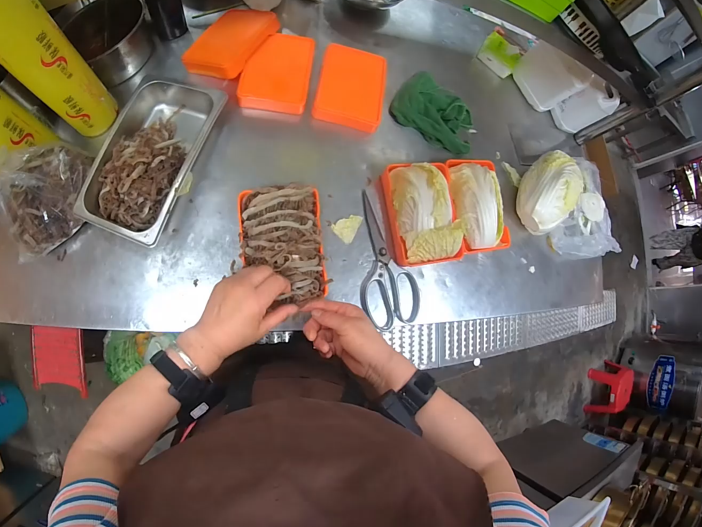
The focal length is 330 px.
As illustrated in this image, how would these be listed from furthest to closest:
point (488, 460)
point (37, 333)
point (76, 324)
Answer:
point (37, 333), point (76, 324), point (488, 460)

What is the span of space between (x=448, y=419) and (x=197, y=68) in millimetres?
629

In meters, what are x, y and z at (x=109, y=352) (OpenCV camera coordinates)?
(-0.716, 0.274, 0.771)

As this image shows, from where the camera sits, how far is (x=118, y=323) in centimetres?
41.4

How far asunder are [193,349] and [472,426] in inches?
13.42

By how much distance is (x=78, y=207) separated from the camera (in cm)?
35.4

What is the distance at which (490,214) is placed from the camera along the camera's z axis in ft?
1.756

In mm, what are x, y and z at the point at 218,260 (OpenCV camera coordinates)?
(-196, -6, 462)

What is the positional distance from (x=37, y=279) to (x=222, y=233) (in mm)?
345

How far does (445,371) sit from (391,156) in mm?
1176

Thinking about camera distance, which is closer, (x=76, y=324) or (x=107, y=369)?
(x=76, y=324)

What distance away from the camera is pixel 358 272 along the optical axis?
520mm

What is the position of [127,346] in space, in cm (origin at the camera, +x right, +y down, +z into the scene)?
(-74.2, 28.3, 89.9)

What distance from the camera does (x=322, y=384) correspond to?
403 mm

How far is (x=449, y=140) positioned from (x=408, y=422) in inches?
18.57

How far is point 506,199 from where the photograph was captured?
635mm

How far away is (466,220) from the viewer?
1.758ft

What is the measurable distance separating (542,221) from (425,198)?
0.873 feet

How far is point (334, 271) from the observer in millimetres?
512

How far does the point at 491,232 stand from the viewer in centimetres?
54.4

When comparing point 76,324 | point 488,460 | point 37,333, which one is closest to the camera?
point 488,460

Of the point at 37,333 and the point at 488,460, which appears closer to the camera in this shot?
the point at 488,460

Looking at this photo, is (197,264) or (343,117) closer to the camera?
(197,264)
